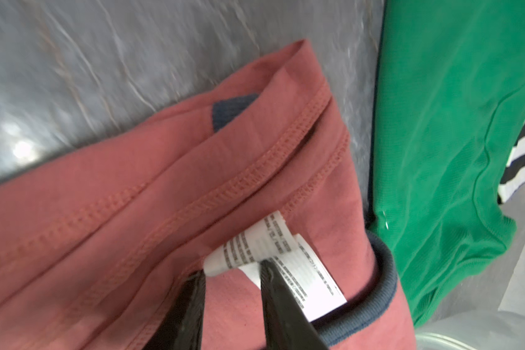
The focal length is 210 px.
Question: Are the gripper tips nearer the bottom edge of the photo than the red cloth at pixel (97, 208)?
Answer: yes

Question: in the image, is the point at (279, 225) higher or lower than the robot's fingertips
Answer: higher

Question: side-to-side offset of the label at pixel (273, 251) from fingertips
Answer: 1.6cm to the right

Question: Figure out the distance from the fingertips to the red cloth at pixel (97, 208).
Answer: 6.4cm

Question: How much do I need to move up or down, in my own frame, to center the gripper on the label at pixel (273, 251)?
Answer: 2.1cm up

